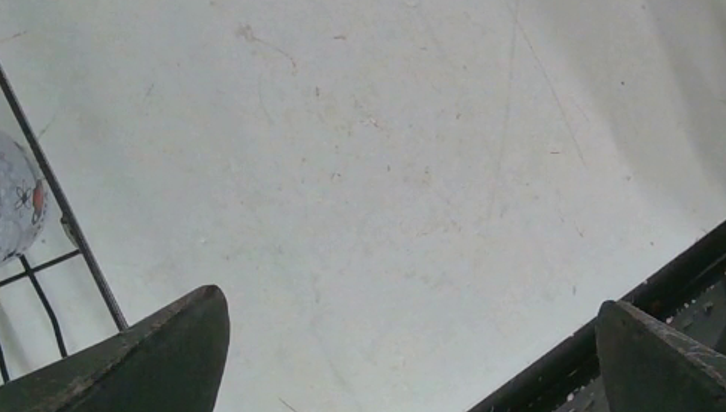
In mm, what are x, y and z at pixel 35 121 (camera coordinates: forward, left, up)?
(347, 168, 43)

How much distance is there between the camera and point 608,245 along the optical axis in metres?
0.444

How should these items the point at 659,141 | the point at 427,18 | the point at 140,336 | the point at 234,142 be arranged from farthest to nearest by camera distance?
the point at 659,141 → the point at 427,18 → the point at 234,142 → the point at 140,336

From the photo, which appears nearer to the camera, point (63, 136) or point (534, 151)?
point (63, 136)

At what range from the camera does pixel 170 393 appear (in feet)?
0.388

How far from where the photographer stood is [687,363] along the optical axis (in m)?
0.097

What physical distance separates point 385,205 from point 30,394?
315mm

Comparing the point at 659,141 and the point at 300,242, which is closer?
the point at 300,242

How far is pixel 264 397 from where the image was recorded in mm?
365

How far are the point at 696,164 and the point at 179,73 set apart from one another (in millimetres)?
376

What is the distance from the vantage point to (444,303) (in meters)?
0.403

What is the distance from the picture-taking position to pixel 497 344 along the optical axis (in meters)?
0.411

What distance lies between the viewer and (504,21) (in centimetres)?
43.6

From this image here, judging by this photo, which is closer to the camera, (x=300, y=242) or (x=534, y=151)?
(x=300, y=242)

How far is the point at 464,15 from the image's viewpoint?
42.8cm

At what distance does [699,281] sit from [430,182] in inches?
9.22

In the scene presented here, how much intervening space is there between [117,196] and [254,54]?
11.1cm

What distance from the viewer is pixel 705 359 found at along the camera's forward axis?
0.321 ft

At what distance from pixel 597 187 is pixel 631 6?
14.1 centimetres

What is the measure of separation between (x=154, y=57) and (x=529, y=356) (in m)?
0.294

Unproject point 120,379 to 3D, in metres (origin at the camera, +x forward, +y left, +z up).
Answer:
(0.099, 0.037, -0.026)

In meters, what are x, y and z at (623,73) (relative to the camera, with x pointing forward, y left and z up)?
(0.462, -0.193, 0.097)

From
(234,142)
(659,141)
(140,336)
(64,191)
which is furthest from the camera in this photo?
(659,141)
